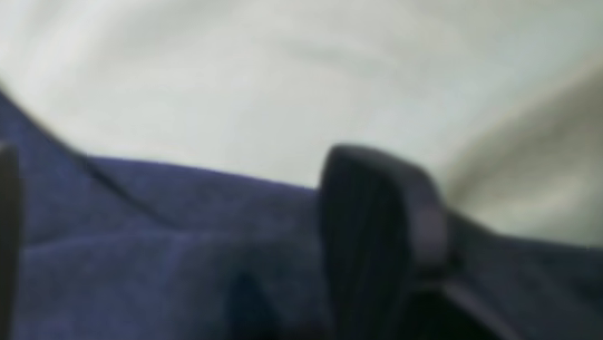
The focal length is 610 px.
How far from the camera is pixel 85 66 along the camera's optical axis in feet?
0.700

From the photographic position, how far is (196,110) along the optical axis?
0.671 feet

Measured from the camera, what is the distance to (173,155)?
20.0 centimetres

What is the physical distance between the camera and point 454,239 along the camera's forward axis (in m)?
0.088

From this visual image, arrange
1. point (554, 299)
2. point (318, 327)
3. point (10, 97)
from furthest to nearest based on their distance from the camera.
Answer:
point (10, 97) → point (318, 327) → point (554, 299)

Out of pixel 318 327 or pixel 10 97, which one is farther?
pixel 10 97

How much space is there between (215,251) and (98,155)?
0.186 feet

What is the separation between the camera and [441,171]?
19.1 centimetres

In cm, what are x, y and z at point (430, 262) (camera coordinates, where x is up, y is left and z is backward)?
(-1.2, -1.6, -8.2)

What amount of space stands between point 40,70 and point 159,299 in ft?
0.327

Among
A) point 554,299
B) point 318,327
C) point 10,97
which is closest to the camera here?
point 554,299

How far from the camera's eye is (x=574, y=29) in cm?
19.9

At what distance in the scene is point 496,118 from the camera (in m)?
0.194

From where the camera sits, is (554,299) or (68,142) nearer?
(554,299)

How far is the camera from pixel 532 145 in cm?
19.1

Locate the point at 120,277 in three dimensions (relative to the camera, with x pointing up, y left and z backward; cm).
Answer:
(-3.3, 5.6, -18.2)

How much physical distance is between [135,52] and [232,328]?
4.10 inches

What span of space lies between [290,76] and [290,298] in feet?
0.244

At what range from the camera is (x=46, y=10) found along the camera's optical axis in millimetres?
222

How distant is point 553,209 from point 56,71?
165 millimetres

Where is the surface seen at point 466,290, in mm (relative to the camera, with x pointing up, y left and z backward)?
(-15, -19, -78)

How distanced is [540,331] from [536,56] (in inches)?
5.59
